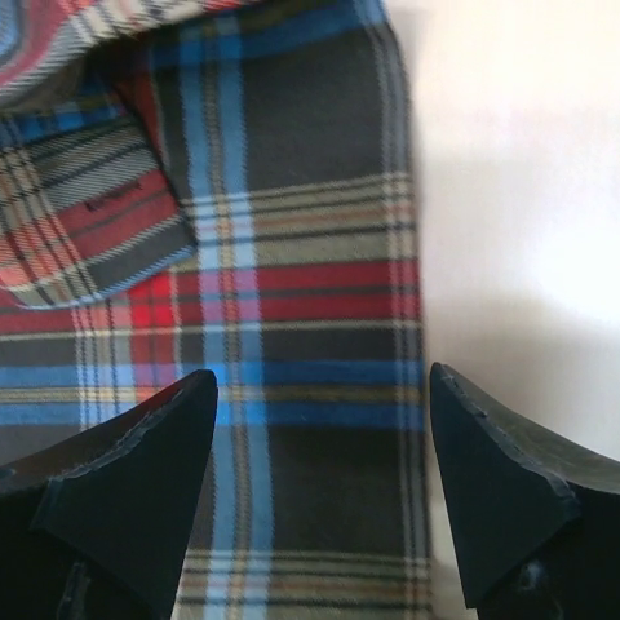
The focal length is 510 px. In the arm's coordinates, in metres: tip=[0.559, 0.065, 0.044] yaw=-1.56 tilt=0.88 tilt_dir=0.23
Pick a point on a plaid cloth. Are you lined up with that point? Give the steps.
Plaid cloth: at (175, 199)
Spot straight below the gripper: (328, 376)
Offset right in the image ≈ -0.048 m
Offset up in the image ≈ 0.056 m
Image right, in the arm's axes = (cos(yaw), sin(yaw)) = (cos(-1.56), sin(-1.56)) = (0.011, -1.000)
Image up, in the arm's axes = (-sin(yaw), cos(yaw)) = (1.000, 0.011)
Move = offset right · image right + offset up · image up = -0.048 · (0.011, -1.000) + 0.056 · (1.000, 0.011) = (0.055, 0.049) m
New position = tip + move = (0.559, 0.065) + (0.055, 0.049) = (0.614, 0.114) m
Distance to move = √(0.055² + 0.049²) = 0.074 m
Lined up (within 0.02 m)? 0.074 ≥ 0.02, so no
